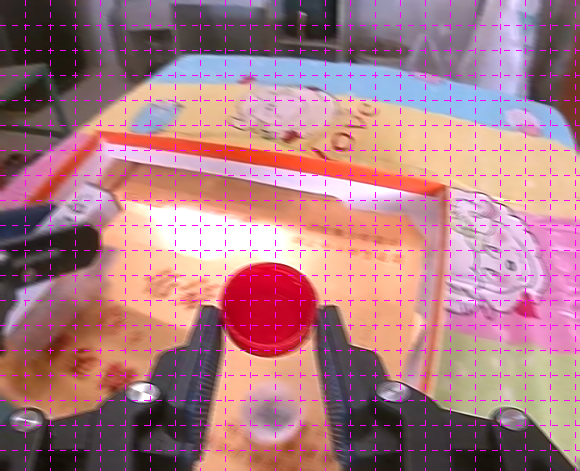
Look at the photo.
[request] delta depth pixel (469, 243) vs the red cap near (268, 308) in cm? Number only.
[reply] 13.7
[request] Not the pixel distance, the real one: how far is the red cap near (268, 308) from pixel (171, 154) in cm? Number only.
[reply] 22.7
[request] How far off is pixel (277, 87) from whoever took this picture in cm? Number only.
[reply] 42.2
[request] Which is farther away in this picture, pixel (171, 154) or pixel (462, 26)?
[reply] pixel (462, 26)
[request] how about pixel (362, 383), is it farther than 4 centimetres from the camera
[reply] yep
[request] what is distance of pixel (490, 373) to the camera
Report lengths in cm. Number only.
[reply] 19.1
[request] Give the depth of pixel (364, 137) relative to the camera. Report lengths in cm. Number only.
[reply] 34.6
